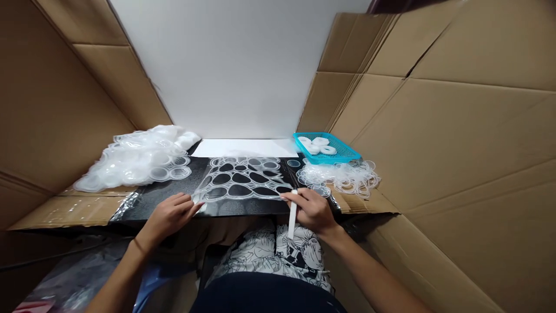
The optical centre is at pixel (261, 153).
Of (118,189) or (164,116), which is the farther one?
(164,116)

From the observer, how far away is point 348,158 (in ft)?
1.84

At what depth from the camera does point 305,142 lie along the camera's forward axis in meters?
0.66

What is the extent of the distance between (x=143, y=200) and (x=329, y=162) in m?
0.65

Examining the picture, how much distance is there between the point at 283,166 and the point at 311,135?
299mm

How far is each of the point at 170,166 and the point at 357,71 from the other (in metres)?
0.81

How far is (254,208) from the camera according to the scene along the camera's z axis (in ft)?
1.28

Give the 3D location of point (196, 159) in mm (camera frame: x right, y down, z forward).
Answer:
(-266, 33, 554)

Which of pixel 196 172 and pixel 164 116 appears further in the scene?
pixel 164 116

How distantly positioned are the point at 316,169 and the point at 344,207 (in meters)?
0.18

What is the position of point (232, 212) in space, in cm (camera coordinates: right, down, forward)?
(-8.0, 21.5, 37.3)

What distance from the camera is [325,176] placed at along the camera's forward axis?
1.579 ft

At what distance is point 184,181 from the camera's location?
459 mm

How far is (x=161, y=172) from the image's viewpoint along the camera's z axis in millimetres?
445

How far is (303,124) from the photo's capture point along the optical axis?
0.68 meters

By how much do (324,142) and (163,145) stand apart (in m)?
0.69

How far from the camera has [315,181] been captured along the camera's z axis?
48.9cm

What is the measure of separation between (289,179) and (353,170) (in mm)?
250

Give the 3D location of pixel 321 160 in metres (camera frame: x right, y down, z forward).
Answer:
(0.241, 0.037, 0.547)

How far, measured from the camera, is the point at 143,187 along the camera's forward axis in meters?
0.43
